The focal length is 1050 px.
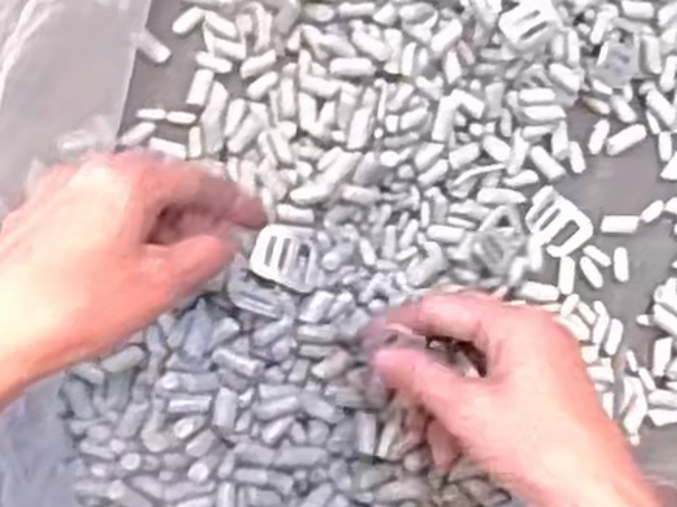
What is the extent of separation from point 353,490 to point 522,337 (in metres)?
0.13

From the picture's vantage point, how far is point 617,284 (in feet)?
1.74

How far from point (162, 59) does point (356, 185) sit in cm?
11.2

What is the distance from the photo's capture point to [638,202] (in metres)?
0.53

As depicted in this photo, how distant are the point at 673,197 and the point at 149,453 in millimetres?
287

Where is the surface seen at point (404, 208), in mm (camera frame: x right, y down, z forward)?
(34, -23, 530)

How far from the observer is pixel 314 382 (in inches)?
19.29

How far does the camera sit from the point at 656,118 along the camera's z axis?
0.53m

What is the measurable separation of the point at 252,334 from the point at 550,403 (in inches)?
6.16

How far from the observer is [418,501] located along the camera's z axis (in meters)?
0.48

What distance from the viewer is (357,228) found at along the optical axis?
20.55 inches

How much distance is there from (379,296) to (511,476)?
142mm

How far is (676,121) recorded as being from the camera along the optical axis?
527 millimetres

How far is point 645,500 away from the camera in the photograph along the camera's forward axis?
1.223 feet

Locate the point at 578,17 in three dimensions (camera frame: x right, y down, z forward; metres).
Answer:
(0.116, -0.114, 0.500)

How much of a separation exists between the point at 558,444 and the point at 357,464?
129 millimetres

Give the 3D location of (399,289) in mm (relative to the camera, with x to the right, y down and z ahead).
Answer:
(30, 17, 507)

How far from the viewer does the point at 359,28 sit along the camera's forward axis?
51.6 cm
